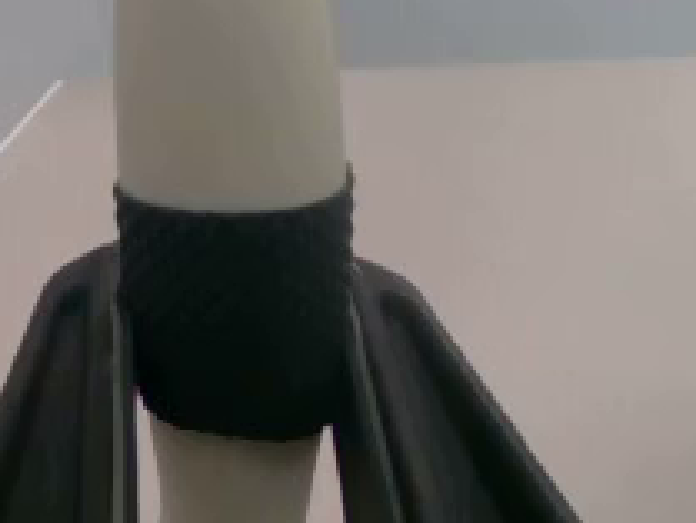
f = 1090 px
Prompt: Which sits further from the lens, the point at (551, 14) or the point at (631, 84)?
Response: the point at (551, 14)

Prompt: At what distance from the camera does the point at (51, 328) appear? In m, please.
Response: around 0.100m

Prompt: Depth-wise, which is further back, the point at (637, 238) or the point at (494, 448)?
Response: the point at (637, 238)

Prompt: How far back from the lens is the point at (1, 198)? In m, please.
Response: around 0.874m

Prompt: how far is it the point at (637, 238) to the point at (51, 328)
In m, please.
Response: around 0.706m

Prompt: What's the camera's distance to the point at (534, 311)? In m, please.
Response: around 0.697m

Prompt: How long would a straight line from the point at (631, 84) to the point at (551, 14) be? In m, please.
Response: around 1.310m

